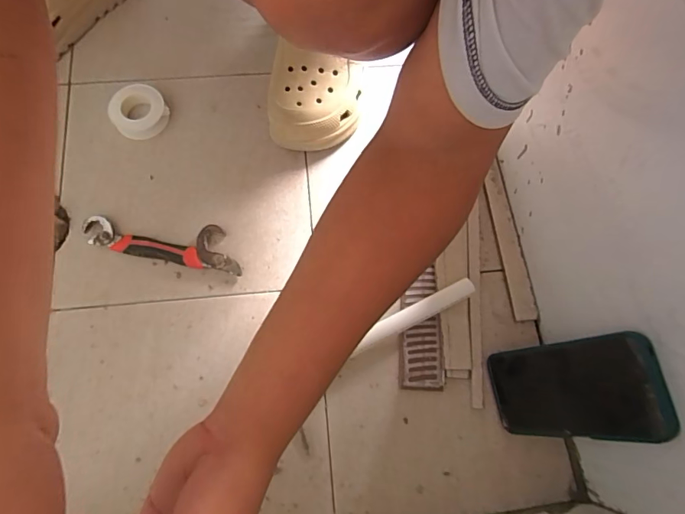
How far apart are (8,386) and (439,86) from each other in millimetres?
261

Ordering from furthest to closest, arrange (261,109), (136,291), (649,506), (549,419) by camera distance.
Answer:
(261,109), (136,291), (549,419), (649,506)

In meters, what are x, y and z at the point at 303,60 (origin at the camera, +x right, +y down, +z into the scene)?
(-0.046, -0.234, 0.507)

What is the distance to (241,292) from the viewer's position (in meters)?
0.49

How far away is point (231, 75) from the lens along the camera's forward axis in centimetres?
57.4

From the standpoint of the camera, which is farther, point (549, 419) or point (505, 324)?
point (505, 324)

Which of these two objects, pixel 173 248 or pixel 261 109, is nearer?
pixel 173 248

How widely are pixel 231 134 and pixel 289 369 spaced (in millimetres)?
372

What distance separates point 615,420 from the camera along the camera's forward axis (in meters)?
0.34

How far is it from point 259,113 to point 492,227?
33.1 centimetres

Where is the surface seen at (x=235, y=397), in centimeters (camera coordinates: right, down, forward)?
(-7.1, 9.4, 28.4)

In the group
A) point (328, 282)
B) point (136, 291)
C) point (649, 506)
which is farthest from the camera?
point (136, 291)

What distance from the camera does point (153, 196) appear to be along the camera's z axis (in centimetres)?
51.7

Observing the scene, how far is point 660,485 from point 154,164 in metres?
0.60

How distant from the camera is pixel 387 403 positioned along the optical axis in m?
0.46

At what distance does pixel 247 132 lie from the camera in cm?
54.9

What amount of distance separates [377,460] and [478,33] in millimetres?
396

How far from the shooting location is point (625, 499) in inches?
14.64

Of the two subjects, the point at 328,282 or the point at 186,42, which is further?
the point at 186,42

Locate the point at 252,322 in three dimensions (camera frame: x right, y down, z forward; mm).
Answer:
(-102, 74, 481)

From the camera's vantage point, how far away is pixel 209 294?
48.8 centimetres

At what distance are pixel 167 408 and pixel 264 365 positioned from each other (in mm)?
225

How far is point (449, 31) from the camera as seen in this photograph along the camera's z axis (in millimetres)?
212
